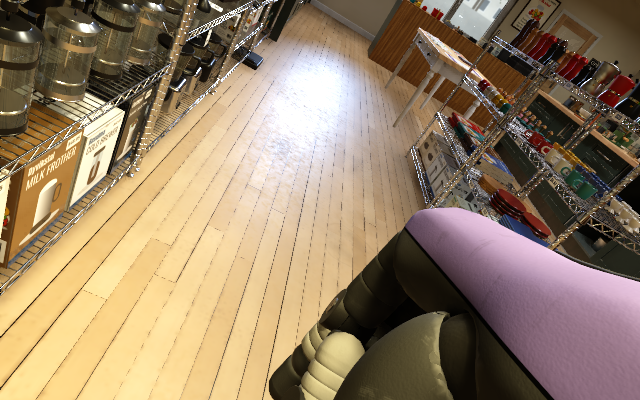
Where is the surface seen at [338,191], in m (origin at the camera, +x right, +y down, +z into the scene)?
(0.107, -0.049, 2.383)

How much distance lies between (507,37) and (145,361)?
26.191 feet

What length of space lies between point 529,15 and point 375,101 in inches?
180.52

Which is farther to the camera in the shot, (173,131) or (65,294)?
(173,131)

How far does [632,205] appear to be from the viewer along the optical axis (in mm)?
3597

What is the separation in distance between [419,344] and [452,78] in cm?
395.7

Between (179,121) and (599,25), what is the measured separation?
25.888 feet

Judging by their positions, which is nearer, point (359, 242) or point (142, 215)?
point (142, 215)

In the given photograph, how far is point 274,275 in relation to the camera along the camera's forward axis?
5.212 feet

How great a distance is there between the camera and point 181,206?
162.1 centimetres

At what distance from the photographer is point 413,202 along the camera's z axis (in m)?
2.813

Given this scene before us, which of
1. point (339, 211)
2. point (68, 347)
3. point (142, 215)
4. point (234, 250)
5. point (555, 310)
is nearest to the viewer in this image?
point (555, 310)

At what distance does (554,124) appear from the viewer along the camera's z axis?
4.550m

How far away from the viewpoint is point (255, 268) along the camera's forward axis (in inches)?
61.65

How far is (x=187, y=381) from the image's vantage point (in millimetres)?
1110

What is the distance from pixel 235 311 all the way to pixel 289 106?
195.2cm

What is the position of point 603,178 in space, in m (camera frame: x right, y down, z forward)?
(2.466, -0.187, 3.595)

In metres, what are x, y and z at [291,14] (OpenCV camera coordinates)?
(-0.303, -1.975, 4.400)

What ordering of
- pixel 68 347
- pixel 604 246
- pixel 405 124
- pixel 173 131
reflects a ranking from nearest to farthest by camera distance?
pixel 68 347
pixel 173 131
pixel 604 246
pixel 405 124

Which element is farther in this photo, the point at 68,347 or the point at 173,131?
the point at 173,131

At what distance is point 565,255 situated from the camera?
0.298 ft

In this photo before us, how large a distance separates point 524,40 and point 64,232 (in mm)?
2794

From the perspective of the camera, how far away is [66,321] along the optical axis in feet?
3.511
